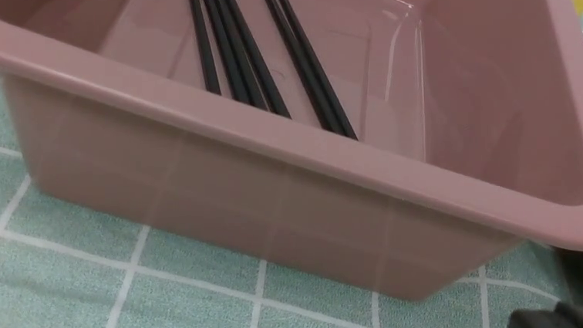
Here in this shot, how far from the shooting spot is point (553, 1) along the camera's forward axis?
12.27 inches

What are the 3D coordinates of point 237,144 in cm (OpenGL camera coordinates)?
(-1.5, 0.5, -19.1)

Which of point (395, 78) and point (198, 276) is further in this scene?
point (395, 78)

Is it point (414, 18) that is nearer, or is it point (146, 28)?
point (146, 28)

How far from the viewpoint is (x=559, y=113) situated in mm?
265

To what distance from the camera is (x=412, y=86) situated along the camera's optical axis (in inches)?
15.39

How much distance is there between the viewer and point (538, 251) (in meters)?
0.33

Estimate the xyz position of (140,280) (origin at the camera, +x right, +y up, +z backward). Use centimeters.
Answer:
(-5.4, -4.2, -24.6)

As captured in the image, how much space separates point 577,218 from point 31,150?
17.7 cm

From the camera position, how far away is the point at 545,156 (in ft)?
0.86

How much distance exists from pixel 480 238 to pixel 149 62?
0.18 m

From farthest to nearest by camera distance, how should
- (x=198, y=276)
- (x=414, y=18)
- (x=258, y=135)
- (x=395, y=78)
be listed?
(x=414, y=18) → (x=395, y=78) → (x=198, y=276) → (x=258, y=135)

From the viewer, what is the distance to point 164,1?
371 millimetres

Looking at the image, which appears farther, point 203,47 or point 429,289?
point 203,47

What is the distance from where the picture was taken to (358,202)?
0.722ft

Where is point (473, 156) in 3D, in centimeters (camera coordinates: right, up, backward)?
(8.1, 0.3, -31.3)

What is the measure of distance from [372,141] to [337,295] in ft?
0.33

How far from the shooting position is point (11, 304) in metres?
0.23

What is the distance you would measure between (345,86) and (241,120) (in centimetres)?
18.7

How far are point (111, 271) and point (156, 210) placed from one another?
0.088 feet

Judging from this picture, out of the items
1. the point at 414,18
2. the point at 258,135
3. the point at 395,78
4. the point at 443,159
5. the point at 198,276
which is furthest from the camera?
the point at 414,18

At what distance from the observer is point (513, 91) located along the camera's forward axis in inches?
11.96

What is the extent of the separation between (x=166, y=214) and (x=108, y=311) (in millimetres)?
40
